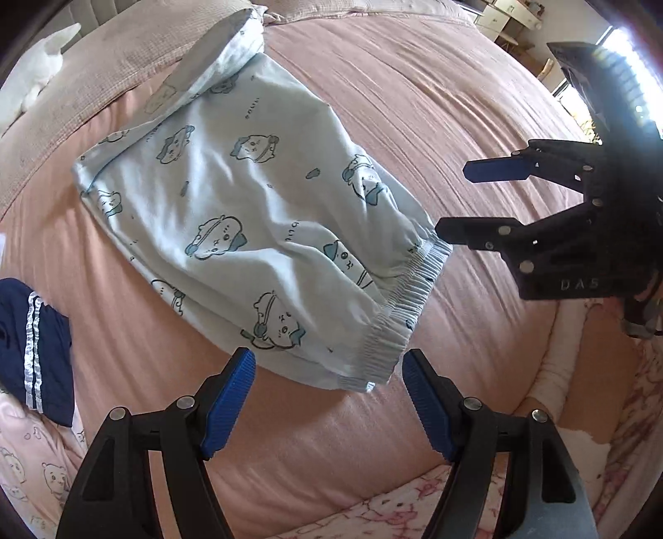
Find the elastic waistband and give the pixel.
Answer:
(404,302)

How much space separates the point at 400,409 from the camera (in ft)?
0.581

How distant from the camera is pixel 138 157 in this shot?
0.602 feet

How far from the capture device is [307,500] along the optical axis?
0.152m

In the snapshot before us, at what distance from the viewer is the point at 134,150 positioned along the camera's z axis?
18.4 centimetres

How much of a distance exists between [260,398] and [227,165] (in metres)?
0.189

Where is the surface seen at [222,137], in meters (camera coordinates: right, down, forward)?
(-0.096, -0.134, 0.193)

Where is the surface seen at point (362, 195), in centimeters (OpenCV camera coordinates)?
(2.5, -6.1, 17.3)

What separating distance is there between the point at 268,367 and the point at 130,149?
10.36 inches

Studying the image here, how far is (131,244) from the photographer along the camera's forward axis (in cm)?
17.1

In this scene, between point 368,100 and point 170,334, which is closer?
point 170,334

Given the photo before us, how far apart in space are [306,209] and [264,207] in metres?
0.032

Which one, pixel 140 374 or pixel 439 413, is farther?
pixel 140 374

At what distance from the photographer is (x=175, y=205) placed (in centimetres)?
18.0

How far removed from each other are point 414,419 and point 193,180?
0.270 metres

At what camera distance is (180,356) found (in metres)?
0.161

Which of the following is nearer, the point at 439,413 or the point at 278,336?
the point at 439,413

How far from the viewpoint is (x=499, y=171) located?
0.510 ft
